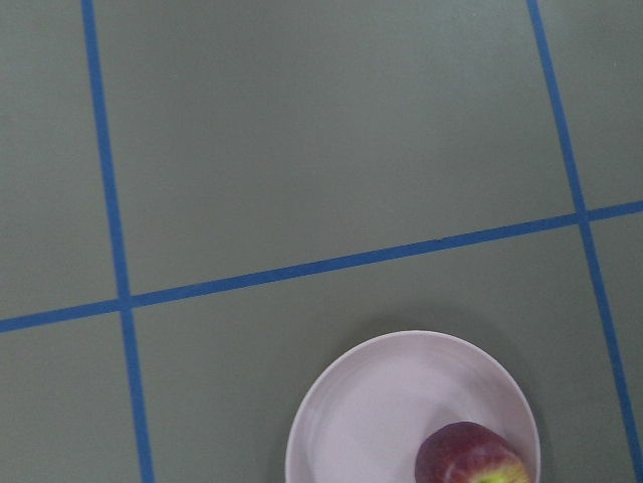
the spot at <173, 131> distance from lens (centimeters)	38.4
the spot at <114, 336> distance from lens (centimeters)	36.5
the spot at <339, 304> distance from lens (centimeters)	38.0
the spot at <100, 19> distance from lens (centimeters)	38.9
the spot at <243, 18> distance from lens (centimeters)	39.8
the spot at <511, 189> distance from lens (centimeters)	40.0
